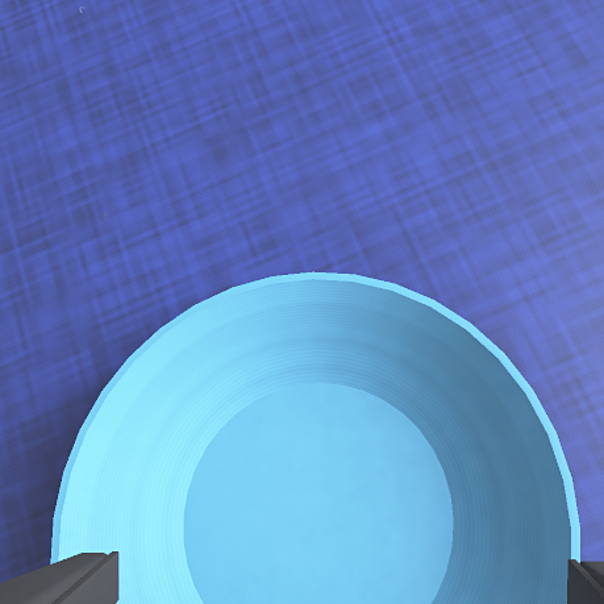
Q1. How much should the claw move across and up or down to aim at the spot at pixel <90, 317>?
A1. left by 12.1 centimetres and up by 6.0 centimetres

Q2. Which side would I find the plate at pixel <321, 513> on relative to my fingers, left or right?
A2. left

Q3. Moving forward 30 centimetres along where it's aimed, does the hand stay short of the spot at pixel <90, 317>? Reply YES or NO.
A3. NO

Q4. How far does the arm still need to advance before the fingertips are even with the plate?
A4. 9.3 centimetres

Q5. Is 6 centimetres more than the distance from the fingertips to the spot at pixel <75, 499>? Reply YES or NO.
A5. NO

